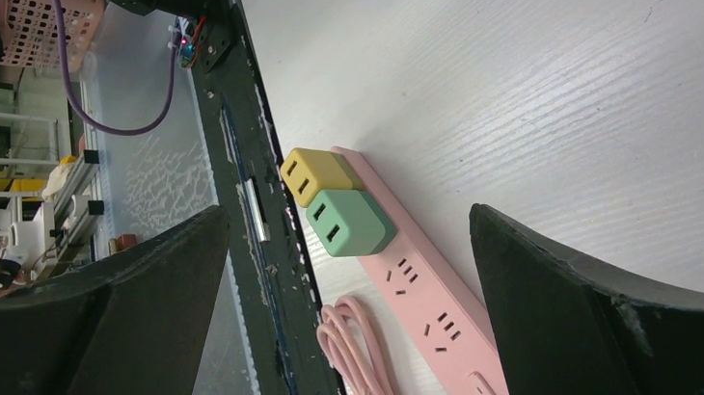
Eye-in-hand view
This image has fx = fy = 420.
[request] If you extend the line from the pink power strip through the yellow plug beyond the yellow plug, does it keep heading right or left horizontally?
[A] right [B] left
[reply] B
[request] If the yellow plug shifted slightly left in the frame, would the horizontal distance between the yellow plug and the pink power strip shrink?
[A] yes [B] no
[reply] B
